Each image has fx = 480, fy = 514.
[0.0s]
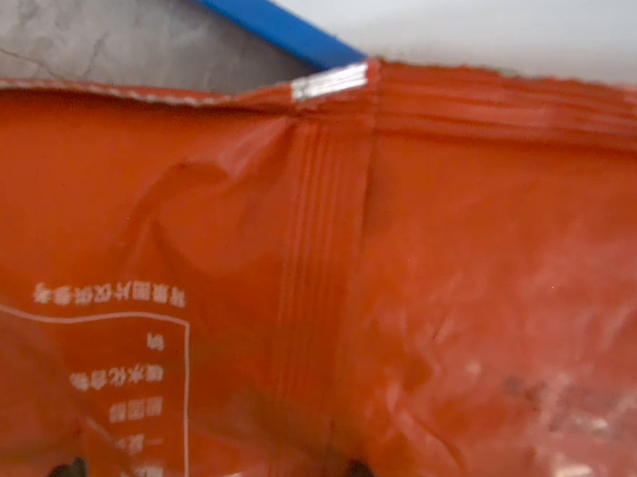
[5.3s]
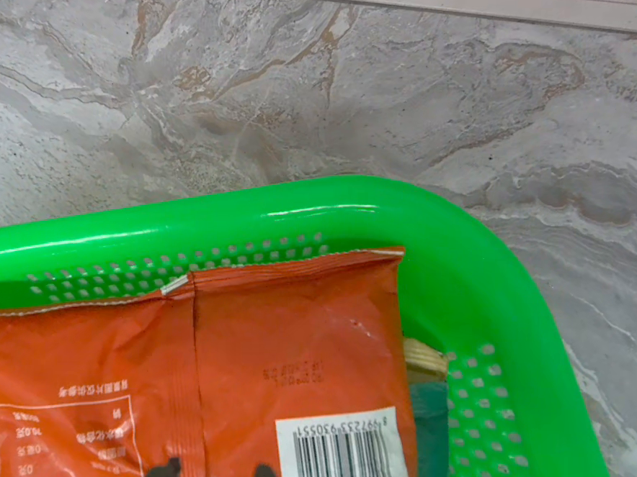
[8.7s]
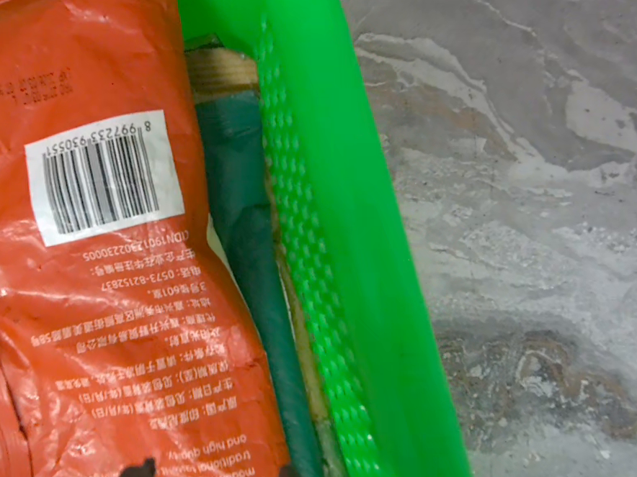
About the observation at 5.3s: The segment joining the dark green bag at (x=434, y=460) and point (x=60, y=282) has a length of 0.176 m.
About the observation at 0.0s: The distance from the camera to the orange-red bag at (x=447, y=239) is 0.093 m.
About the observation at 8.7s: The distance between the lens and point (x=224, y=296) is 0.156 m.
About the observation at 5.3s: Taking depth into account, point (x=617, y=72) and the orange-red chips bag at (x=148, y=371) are 0.326 m apart.
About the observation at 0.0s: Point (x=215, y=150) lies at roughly 0.083 m from the camera.
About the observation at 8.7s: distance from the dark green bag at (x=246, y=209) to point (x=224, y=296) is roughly 0.033 m
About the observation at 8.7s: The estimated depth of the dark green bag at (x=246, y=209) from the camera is 0.173 m.
